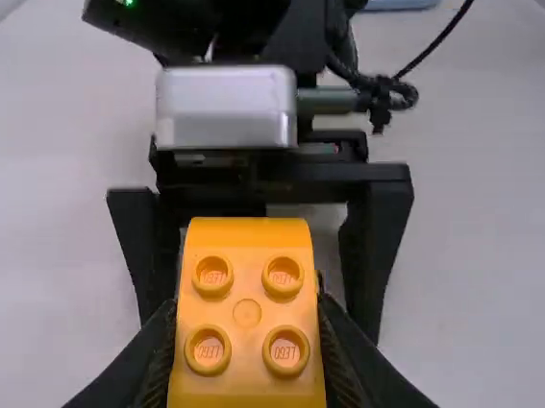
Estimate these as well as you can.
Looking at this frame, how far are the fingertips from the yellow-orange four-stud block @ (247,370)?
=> 18 mm.
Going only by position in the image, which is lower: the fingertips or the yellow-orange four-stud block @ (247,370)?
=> The yellow-orange four-stud block @ (247,370).
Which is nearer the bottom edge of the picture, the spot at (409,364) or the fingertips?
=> The spot at (409,364).
